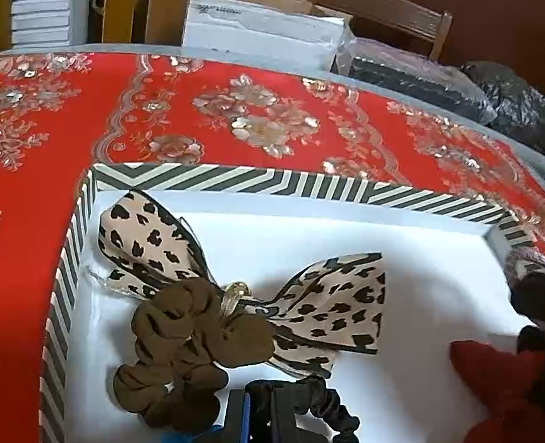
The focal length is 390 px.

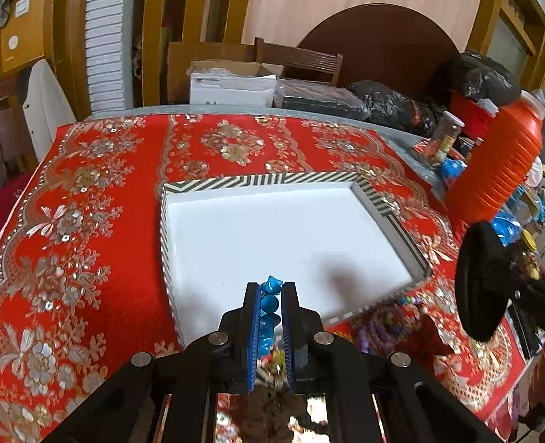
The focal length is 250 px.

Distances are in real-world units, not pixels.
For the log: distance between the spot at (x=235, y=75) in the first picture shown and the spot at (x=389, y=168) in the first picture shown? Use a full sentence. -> A string stretched from the spot at (x=235, y=75) in the first picture shown to the spot at (x=389, y=168) in the first picture shown would measure 217 mm.
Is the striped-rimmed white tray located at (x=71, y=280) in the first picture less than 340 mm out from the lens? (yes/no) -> yes
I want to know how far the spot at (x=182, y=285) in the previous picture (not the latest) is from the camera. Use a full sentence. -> The spot at (x=182, y=285) in the previous picture (not the latest) appears at a camera distance of 162 mm.
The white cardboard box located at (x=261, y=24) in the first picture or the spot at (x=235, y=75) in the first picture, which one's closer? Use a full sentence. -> Checking the spot at (x=235, y=75) in the first picture against the white cardboard box located at (x=261, y=24) in the first picture, the one with less depth is the spot at (x=235, y=75) in the first picture.
